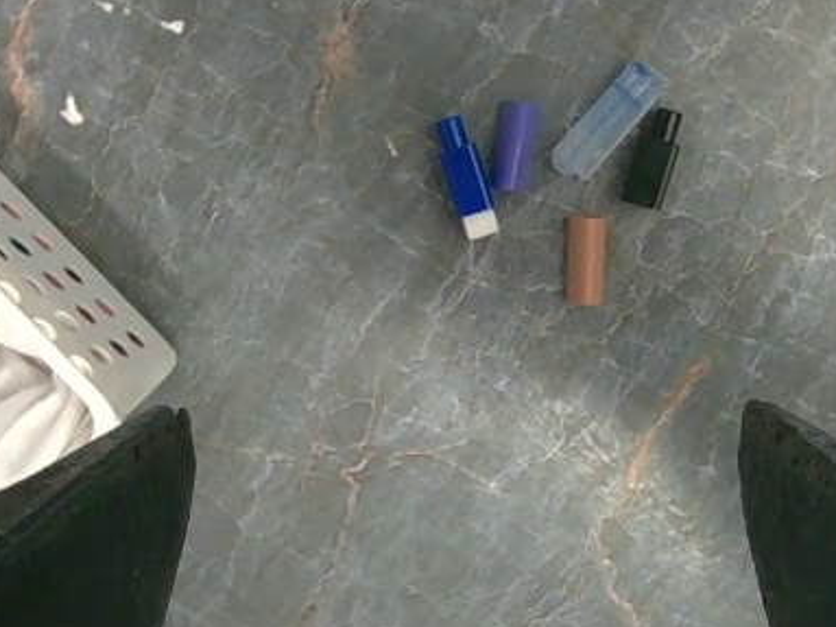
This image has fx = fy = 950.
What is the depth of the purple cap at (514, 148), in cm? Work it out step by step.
Real size ≈ 3.0 cm
Endpoints: (507, 190), (522, 102)
Apparent size = √((522 − 507)² + (190 − 102)²) = 89 px
Distance from the camera = focal length × real size / apparent size = 950 × 3.0 / 89 = 32.0 cm
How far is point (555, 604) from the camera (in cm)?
35.6
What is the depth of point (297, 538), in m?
0.35
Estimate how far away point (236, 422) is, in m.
0.35
